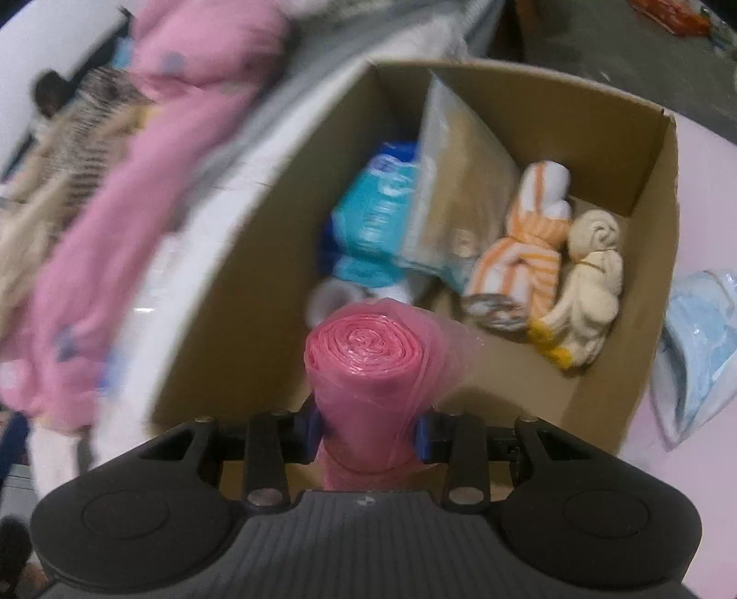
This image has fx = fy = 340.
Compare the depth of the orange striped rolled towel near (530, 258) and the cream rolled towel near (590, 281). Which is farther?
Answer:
the orange striped rolled towel
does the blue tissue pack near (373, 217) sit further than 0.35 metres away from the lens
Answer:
nope
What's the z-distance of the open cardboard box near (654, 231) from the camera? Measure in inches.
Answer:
4.9 inches
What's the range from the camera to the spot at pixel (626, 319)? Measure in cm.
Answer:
13.5 centimetres
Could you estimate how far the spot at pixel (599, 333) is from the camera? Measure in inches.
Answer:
6.3 inches
